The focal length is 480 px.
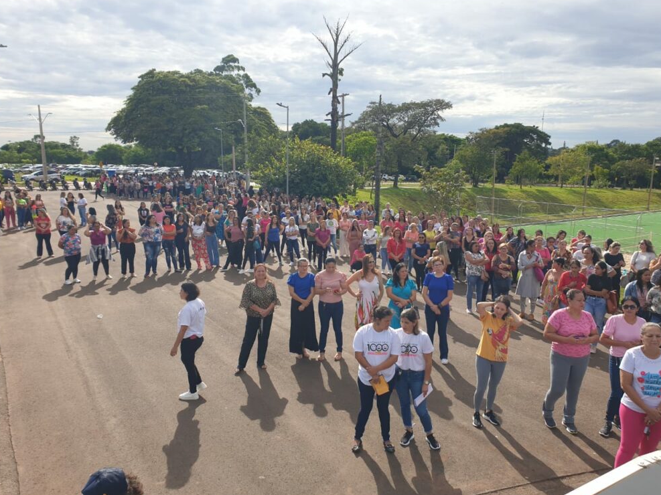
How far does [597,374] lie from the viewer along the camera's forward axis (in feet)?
24.9

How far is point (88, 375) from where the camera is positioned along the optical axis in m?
7.32

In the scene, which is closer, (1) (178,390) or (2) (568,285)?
(1) (178,390)

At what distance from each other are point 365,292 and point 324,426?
93.5 inches

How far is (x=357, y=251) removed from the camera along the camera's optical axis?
31.7ft

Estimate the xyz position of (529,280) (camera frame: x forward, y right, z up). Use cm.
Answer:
(1011, 421, -70)

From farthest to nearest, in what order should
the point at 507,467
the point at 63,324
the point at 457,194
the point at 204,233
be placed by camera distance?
1. the point at 457,194
2. the point at 204,233
3. the point at 63,324
4. the point at 507,467

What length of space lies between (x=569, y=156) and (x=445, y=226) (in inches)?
2025

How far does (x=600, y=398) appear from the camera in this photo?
6.79 meters

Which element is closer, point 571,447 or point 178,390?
point 571,447

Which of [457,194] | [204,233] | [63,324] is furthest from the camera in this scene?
[457,194]

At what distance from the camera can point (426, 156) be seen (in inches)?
2142

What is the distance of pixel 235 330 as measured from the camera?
9.35 meters

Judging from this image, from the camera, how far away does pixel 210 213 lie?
554 inches

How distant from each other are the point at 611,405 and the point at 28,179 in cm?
5077

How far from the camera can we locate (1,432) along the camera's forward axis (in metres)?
5.78

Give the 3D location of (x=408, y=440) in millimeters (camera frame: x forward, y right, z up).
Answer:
(5499, 893, -2221)

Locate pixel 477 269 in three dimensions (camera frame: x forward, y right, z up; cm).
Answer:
(1039, 319, -49)

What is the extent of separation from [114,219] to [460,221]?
1106 centimetres

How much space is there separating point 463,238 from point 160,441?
9.31 meters

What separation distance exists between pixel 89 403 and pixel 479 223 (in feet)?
36.0

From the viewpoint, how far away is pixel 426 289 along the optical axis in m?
7.56

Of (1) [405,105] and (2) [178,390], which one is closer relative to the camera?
(2) [178,390]
